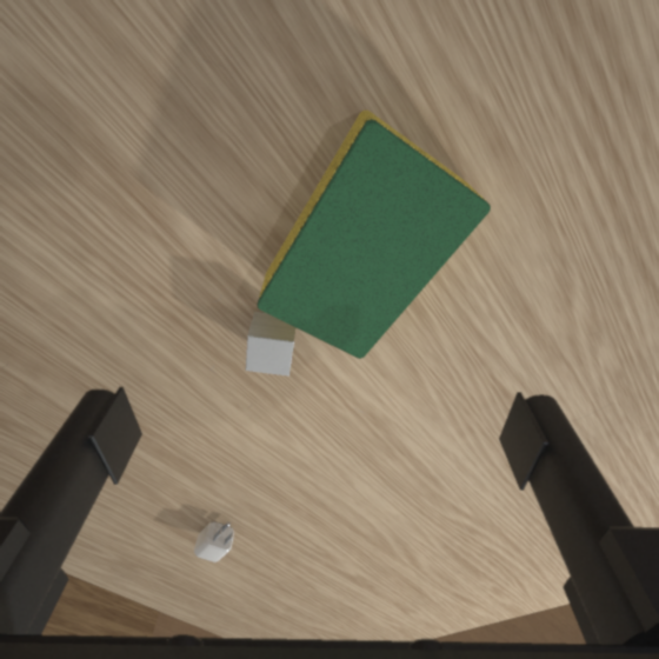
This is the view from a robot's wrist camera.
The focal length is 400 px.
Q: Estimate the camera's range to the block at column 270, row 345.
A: 25.7 cm
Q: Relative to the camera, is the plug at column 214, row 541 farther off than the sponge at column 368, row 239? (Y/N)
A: Y
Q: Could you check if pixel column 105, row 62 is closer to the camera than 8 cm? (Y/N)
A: N
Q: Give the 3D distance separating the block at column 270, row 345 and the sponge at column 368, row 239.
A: 9.7 cm
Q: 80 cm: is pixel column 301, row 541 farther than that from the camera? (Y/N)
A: N
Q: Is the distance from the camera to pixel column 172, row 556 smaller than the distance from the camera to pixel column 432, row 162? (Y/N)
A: N
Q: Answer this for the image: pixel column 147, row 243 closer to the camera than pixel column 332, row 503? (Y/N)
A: Y
